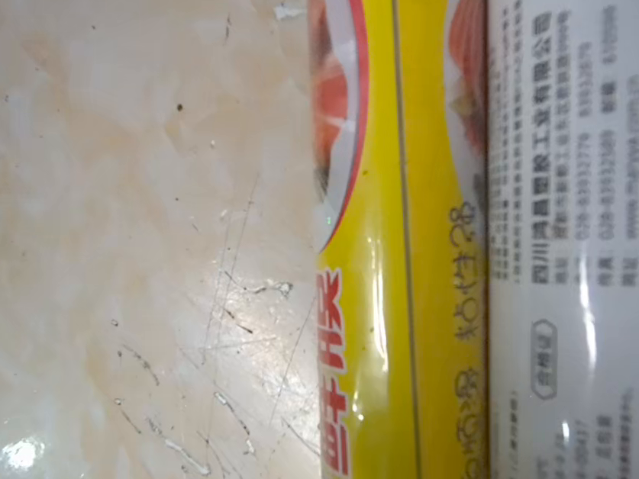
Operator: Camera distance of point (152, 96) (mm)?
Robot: 165
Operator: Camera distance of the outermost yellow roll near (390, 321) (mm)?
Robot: 104
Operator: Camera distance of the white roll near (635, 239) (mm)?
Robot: 84
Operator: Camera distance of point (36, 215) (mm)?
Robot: 179
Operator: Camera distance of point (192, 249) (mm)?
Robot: 162
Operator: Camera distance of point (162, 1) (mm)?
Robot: 163
